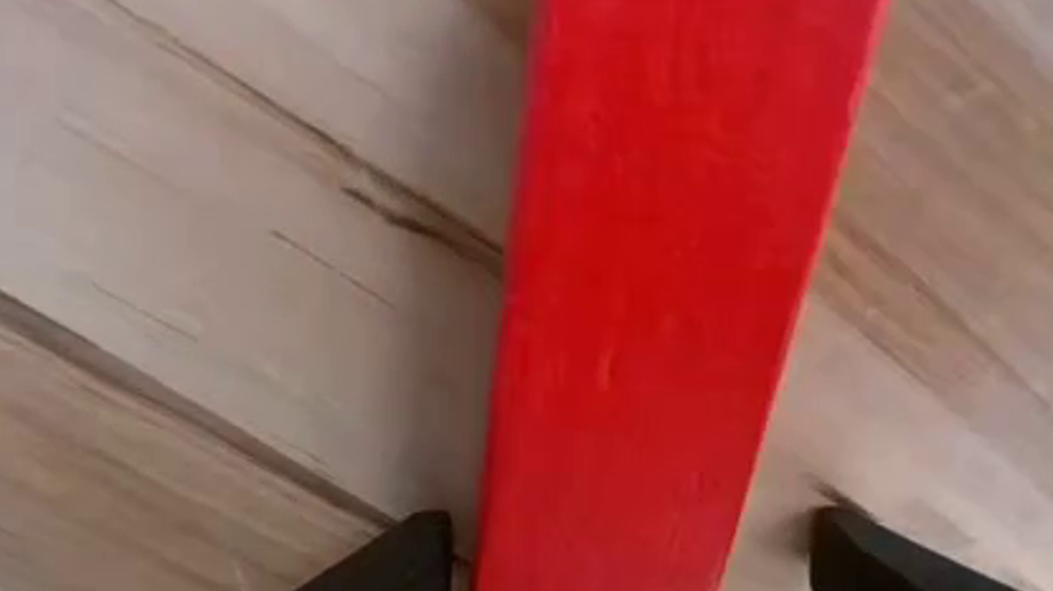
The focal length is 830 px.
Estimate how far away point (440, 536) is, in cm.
10.1
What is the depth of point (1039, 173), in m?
0.089
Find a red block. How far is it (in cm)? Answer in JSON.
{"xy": [676, 325], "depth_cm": 7.9}
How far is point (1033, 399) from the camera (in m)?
0.103
